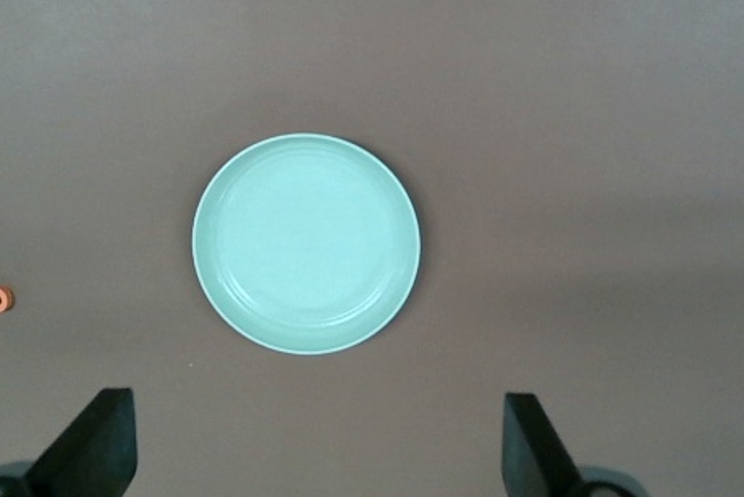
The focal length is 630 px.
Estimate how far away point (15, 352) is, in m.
0.596
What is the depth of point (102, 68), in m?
0.550
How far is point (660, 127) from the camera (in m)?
0.543
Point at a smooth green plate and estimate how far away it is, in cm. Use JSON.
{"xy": [306, 229], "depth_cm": 56.2}
